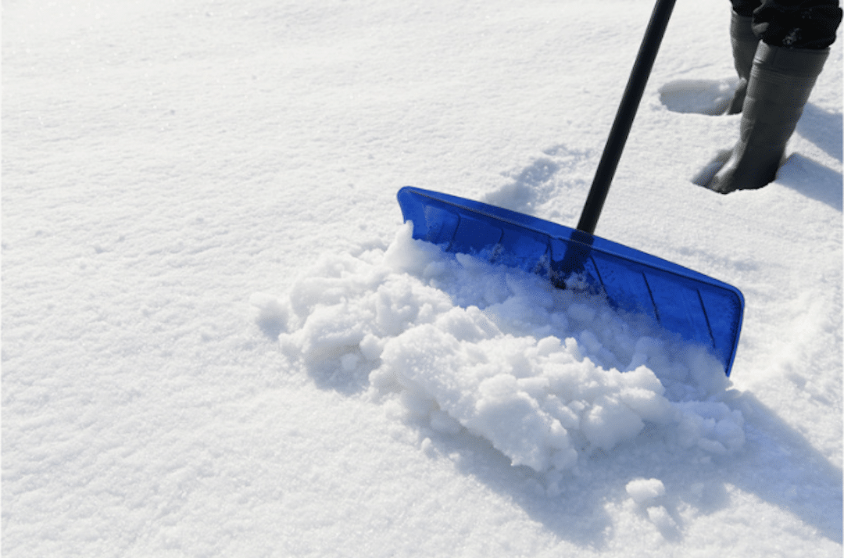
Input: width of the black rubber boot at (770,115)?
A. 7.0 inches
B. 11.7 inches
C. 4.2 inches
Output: C.
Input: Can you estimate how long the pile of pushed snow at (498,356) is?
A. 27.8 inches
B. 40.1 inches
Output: A.
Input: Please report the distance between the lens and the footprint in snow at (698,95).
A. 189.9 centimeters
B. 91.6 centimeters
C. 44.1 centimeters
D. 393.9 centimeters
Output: A.
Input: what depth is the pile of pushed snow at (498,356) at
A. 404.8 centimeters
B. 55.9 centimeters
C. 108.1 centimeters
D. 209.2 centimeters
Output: C.
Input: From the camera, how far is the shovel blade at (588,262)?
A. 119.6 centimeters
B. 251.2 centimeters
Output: A.
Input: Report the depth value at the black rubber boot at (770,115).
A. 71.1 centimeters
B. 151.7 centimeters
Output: B.
